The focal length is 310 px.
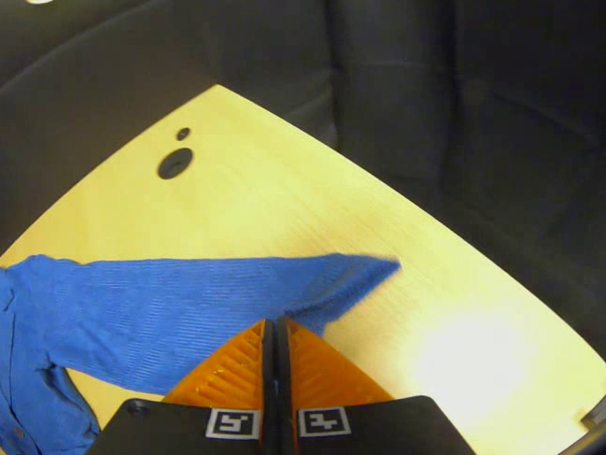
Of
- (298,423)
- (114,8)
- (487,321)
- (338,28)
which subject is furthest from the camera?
(338,28)

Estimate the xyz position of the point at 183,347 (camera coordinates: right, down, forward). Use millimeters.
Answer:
(-94, 113, 212)

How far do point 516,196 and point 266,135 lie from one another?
55.3cm

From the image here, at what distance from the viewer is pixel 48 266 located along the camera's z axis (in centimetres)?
28.6

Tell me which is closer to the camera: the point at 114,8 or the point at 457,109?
the point at 114,8

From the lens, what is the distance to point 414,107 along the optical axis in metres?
0.572

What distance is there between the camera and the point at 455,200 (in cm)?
69.3

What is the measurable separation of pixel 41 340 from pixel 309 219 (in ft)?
1.136

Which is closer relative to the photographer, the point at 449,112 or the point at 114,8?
the point at 114,8

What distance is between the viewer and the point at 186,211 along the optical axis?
304 millimetres

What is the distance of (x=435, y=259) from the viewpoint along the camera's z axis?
0.221 m

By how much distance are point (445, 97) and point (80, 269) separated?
0.688 m

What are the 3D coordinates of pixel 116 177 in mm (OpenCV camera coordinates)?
(-271, -79, 369)

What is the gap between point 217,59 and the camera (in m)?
0.416

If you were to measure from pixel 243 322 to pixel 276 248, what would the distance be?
0.260 ft

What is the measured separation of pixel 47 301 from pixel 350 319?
0.351 metres

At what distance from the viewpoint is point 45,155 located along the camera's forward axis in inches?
12.67

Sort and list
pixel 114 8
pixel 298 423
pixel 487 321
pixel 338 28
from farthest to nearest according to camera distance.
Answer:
1. pixel 338 28
2. pixel 114 8
3. pixel 487 321
4. pixel 298 423

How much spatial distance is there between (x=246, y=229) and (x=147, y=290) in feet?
0.390

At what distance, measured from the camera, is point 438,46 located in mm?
410

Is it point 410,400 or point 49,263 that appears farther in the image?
point 49,263

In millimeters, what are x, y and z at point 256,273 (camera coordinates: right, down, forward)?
(-38, 43, 243)

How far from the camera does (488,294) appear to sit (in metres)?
0.193
